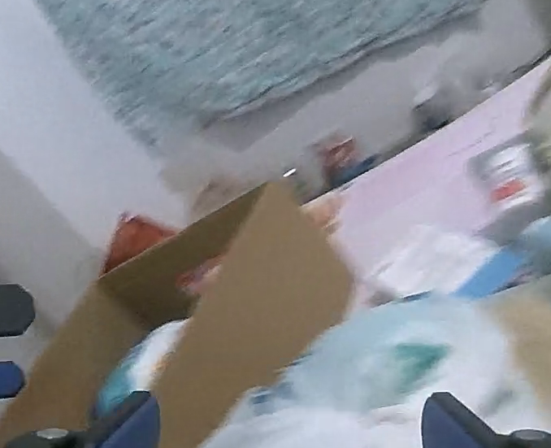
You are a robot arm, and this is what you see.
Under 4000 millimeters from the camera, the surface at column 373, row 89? yes
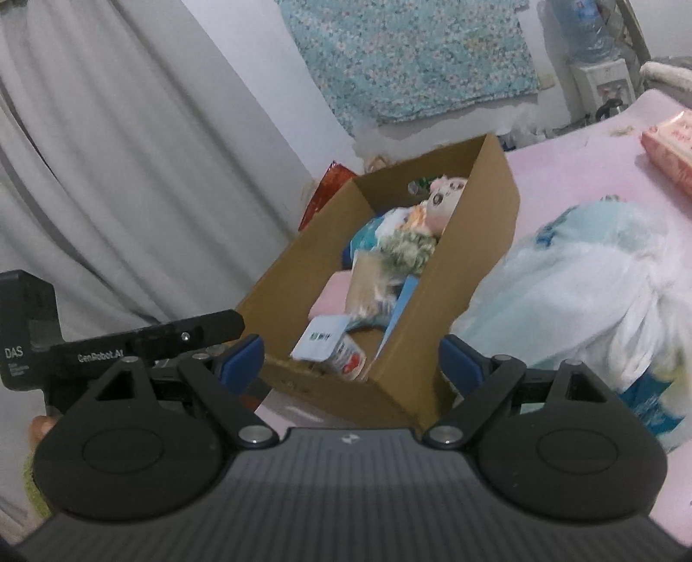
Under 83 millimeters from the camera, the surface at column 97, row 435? yes
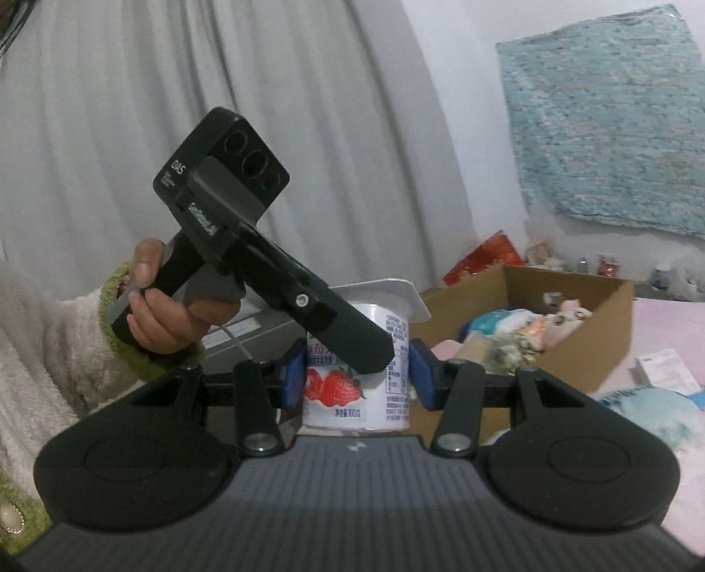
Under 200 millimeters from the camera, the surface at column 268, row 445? yes
